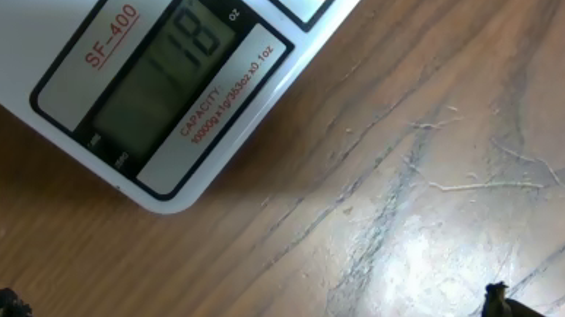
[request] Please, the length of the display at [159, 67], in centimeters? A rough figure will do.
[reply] Around 5cm
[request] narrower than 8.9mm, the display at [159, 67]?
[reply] No
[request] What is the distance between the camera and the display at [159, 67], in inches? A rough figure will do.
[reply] Around 6in
